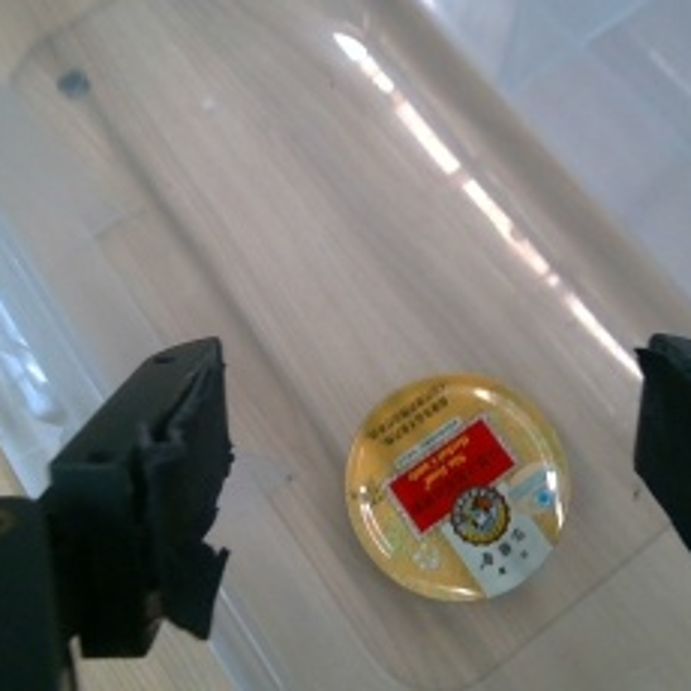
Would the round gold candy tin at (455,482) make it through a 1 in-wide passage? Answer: No
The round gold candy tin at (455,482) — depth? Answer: 7.9 in
